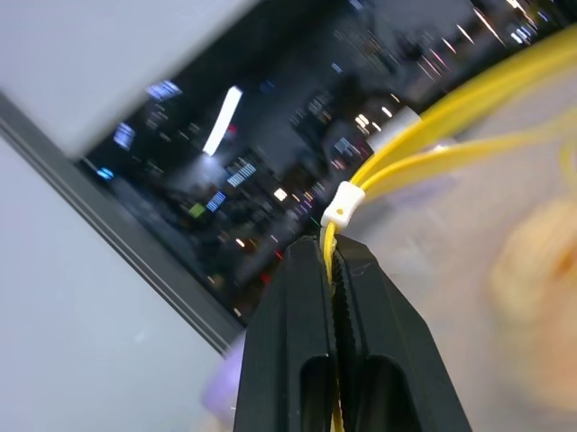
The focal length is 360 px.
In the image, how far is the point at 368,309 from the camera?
66mm

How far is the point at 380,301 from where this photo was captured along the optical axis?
68 millimetres

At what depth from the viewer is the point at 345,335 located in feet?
0.22

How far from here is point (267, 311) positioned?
0.226 feet

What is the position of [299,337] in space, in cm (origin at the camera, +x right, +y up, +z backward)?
(0.2, -2.1, -6.2)

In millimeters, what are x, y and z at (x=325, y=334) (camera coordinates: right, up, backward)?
(6, -21, -63)

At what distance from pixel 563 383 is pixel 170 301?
2.163 ft

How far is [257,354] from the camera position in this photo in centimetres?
6.2

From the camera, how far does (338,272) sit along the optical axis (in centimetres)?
7.8

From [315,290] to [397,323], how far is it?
0.02 meters

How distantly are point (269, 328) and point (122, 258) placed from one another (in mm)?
664

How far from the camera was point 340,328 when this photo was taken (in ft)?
0.24

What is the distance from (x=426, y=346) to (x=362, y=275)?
0.02 m

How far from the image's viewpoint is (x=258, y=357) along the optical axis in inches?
2.42

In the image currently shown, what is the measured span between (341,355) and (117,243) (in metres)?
0.67

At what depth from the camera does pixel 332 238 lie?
0.293ft

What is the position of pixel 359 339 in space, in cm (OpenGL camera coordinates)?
(1.2, -2.1, -6.3)
